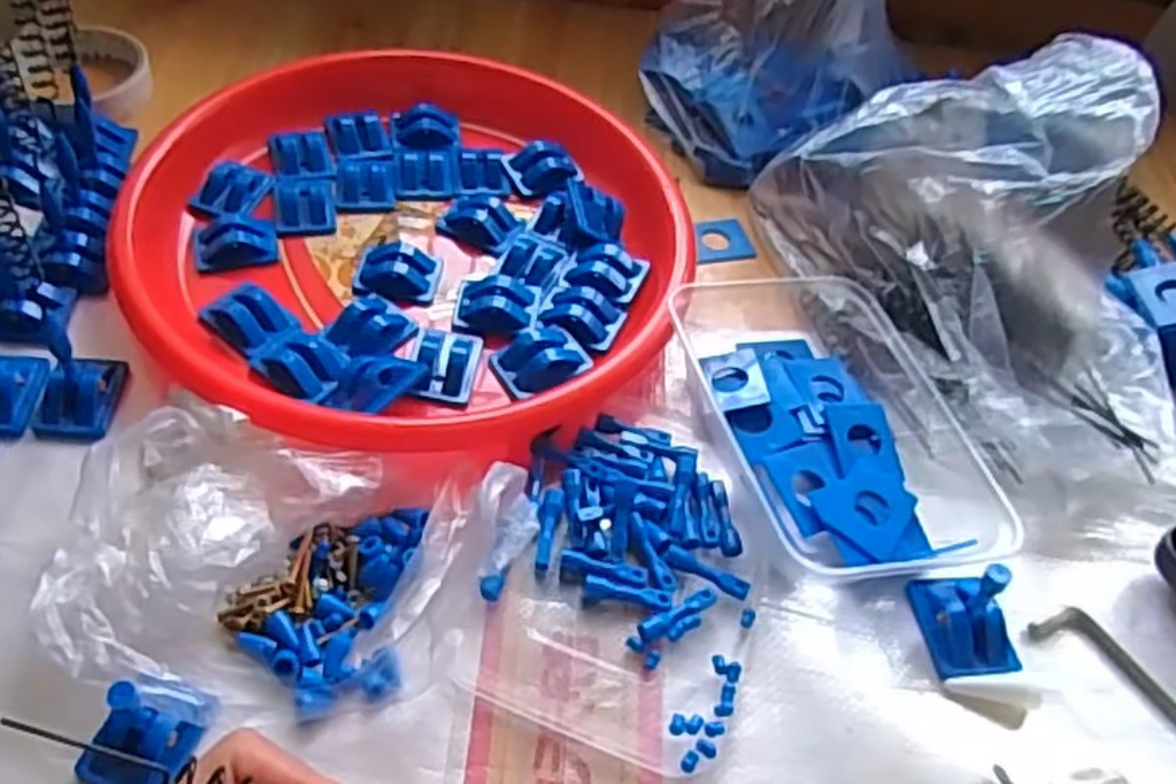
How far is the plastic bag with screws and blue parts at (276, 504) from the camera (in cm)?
38.7
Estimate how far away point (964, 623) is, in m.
0.38
